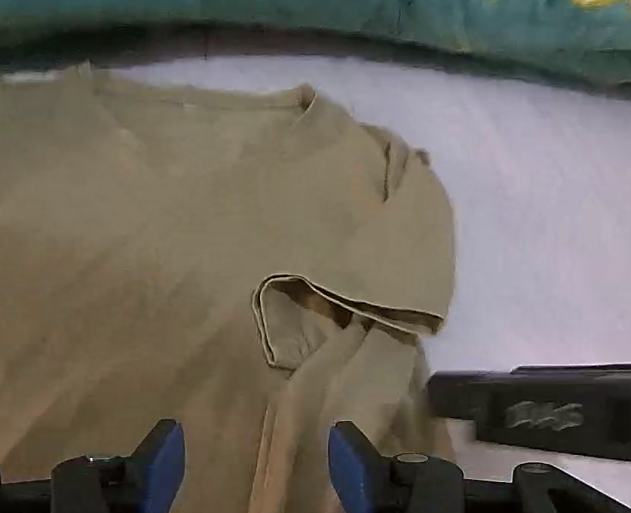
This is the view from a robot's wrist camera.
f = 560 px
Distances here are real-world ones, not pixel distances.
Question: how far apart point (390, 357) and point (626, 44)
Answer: 54.4 centimetres

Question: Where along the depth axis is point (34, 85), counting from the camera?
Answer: 41.3 centimetres

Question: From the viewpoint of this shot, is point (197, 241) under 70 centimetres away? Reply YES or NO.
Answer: YES

